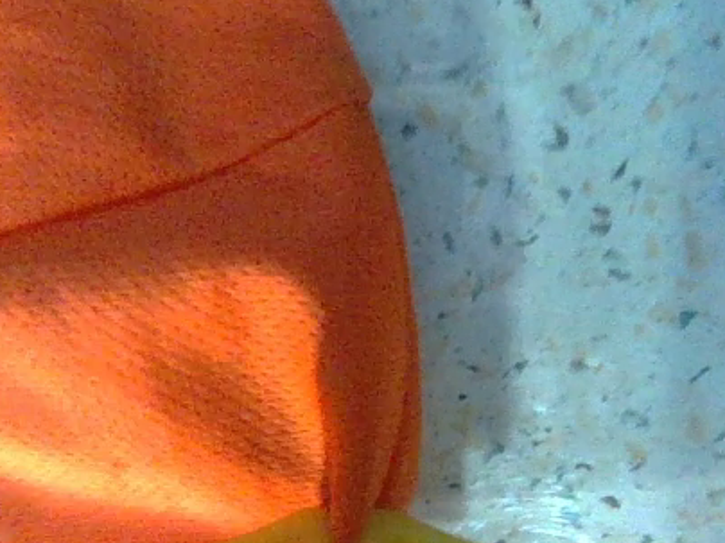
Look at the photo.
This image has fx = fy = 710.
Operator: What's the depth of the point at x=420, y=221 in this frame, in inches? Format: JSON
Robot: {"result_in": 3.8}
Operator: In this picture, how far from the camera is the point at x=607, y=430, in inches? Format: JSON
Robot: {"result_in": 4.0}
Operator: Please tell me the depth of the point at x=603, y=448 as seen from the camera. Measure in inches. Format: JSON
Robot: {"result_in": 4.0}
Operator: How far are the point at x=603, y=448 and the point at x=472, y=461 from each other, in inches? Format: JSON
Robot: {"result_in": 0.7}
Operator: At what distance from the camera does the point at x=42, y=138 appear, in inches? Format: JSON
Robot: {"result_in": 3.5}
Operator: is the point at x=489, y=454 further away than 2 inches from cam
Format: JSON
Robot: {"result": true}
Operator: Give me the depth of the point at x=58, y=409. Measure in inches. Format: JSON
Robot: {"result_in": 3.6}
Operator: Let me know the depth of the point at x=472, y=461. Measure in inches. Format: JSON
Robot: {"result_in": 4.0}
